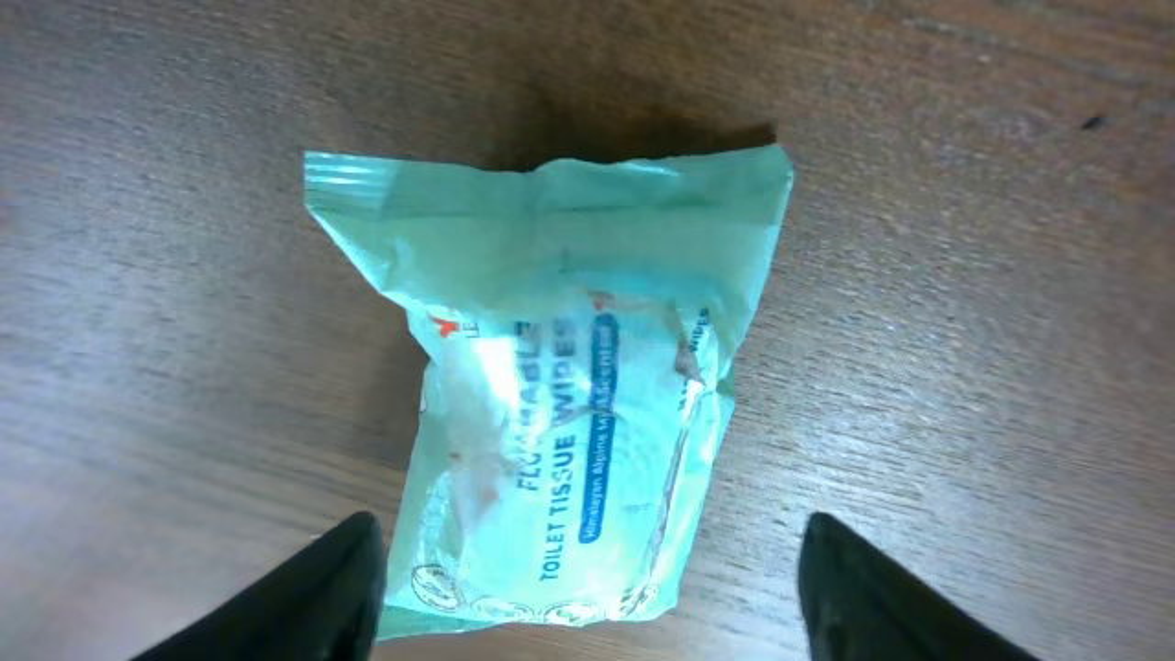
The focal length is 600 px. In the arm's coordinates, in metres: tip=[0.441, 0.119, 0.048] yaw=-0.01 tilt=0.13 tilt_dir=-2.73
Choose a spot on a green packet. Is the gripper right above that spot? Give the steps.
Green packet: pixel (573, 272)
Where the gripper would land: (584, 528)
Offset right in the image ≈ -0.003 m
Offset up in the image ≈ 0.040 m
Image right, in the arm's axes = (cos(yaw), sin(yaw)) = (cos(-0.01), sin(-0.01)) = (1.000, -0.010)
Image up, in the arm's axes = (-sin(yaw), cos(yaw)) = (0.010, 1.000)
Move = offset right × image right + offset up × image up = -0.003 × (1.000, -0.010) + 0.040 × (0.010, 1.000) = (-0.003, 0.040) m
Goal = tip + move = (0.441, 0.119) + (-0.003, 0.040) = (0.438, 0.159) m
Distance to move = √((-0.003)² + 0.040²) = 0.040 m
Lined up (within 0.02 m)? 0.040 ≥ 0.02, so no
